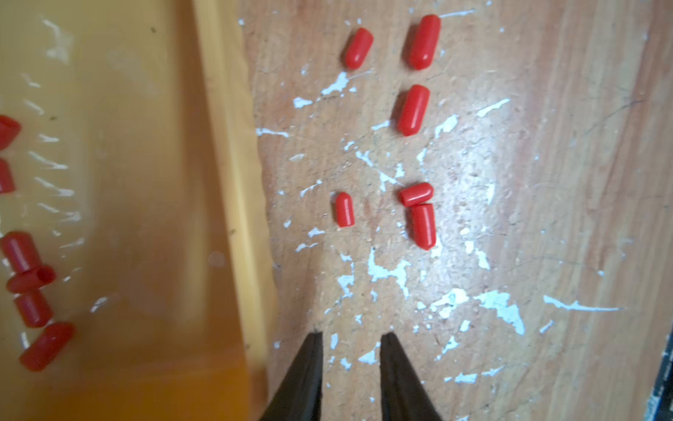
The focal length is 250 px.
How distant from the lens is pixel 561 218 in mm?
142

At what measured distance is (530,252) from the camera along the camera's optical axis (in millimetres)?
145

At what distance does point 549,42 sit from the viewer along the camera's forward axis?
13.0cm

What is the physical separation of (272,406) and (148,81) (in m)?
0.150

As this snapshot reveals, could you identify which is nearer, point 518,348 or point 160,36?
point 160,36

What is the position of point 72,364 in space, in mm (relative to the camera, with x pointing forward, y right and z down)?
(149, -148, 81)

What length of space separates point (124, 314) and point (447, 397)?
196 mm

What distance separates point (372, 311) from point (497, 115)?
127 mm

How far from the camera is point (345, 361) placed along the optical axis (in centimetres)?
15.2

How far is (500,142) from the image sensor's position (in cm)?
13.7

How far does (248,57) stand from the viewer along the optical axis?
0.428ft

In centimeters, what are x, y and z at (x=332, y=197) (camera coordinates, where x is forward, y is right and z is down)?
(14.0, -0.2, -0.7)

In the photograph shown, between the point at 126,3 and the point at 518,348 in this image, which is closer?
the point at 126,3

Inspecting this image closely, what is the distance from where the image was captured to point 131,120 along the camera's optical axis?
0.133 meters

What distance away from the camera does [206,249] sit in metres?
0.142

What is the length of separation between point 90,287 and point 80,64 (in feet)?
0.361

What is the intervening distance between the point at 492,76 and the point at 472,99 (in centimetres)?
1.6

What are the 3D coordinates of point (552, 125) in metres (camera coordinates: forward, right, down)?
(0.136, 0.123, -0.045)

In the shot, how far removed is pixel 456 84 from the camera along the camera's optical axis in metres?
0.133

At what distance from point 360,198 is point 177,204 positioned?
0.328ft
